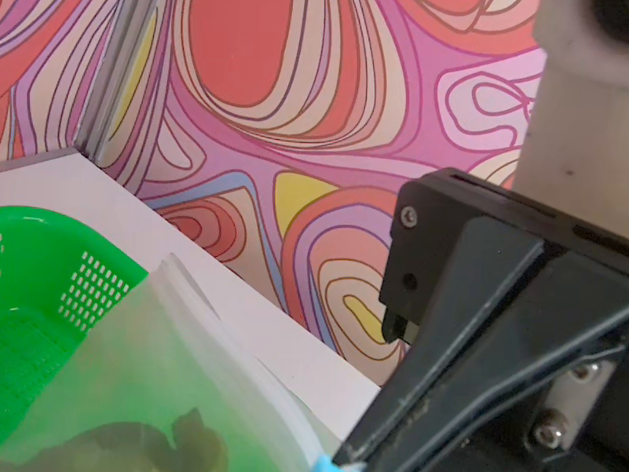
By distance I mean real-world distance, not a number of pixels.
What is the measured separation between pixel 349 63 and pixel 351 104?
48 millimetres

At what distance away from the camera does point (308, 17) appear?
2.413 feet

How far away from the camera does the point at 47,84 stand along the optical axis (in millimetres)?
720

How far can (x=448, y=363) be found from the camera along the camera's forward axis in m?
0.12

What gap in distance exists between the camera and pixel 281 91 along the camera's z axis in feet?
2.52

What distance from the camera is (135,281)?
497 millimetres

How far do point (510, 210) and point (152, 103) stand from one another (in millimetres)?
760

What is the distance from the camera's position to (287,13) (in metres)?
0.74

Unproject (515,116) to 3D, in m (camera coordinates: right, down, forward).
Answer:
(0.249, -0.135, 0.698)

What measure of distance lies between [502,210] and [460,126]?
593 millimetres

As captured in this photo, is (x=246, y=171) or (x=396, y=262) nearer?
(x=396, y=262)

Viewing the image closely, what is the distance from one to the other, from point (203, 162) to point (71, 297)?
36.3 centimetres

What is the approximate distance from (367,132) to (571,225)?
616 mm

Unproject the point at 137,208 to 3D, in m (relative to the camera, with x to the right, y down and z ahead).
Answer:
(-0.265, -0.034, 0.776)

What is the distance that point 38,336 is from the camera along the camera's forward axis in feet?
1.60

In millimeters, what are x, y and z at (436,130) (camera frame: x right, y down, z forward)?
(158, -125, 726)

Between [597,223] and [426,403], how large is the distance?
76 mm

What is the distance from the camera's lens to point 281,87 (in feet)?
2.52

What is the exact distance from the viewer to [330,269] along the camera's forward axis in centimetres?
81.3
